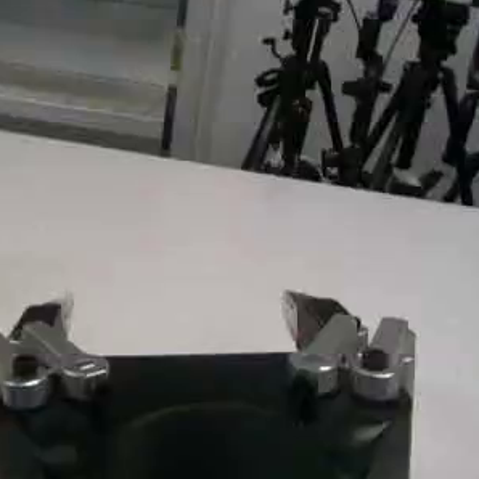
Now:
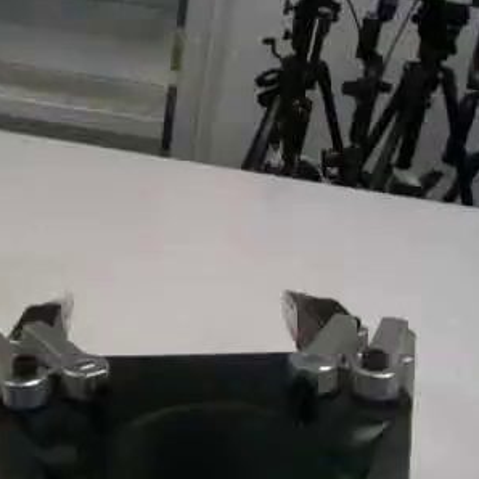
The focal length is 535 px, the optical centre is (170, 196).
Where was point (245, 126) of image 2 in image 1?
[245, 126]
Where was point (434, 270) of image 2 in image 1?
[436, 272]
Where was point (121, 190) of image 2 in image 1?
[122, 191]
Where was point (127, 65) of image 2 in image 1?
[128, 65]
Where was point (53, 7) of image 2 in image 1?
[54, 7]
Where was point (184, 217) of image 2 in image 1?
[185, 219]
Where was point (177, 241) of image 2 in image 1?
[179, 243]
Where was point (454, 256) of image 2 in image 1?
[455, 257]
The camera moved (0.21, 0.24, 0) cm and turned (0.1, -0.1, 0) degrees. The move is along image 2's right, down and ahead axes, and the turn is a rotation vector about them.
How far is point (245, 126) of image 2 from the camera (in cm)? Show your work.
Match in image 1: (245, 126)
Lens distortion: small
With the camera's turn undone = (245, 126) rotated by (-0.1, 0.1, 0) degrees = (246, 127)
Disparity in x = 246 - 245 = 1 px, too small to triangulate
Estimated depth ≈ 156.2 cm
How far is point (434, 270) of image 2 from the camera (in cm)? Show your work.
Match in image 1: (436, 272)
Lens distortion: small
With the camera's turn undone = (436, 272) rotated by (-0.1, 0.1, 0) degrees = (437, 273)
Disparity in x = 437 - 434 = 3 px, too small to triangulate
Estimated depth ≈ 55.2 cm
